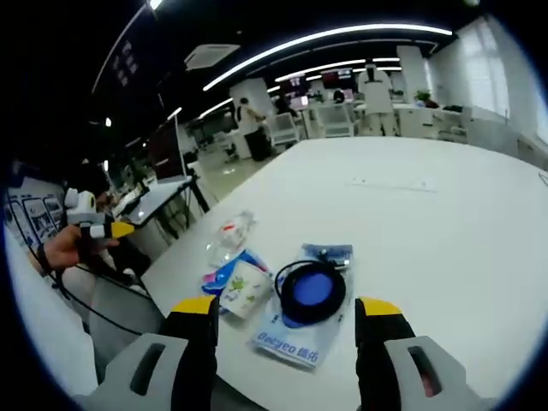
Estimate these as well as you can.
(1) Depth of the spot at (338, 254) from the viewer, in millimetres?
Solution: 304 millimetres.
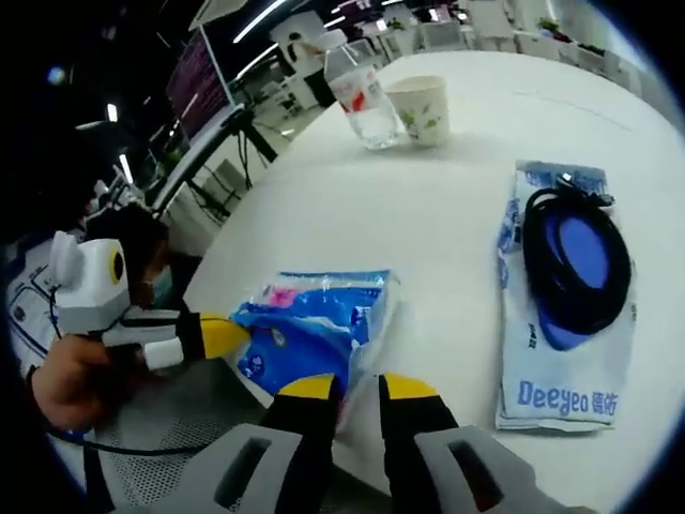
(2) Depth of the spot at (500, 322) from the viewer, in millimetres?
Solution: 125 millimetres.
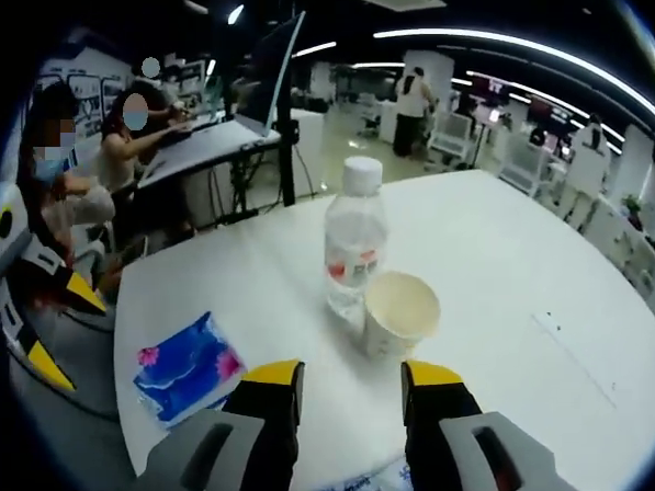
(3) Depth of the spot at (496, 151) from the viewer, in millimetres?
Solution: 3723 millimetres.
